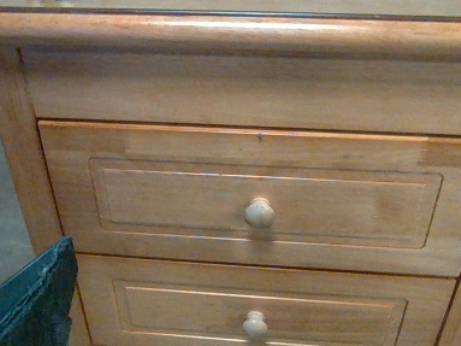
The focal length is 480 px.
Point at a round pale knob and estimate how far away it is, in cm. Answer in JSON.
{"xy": [258, 211], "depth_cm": 40.0}
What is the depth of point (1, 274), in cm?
80.2
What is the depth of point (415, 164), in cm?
38.5
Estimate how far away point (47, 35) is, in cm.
34.5
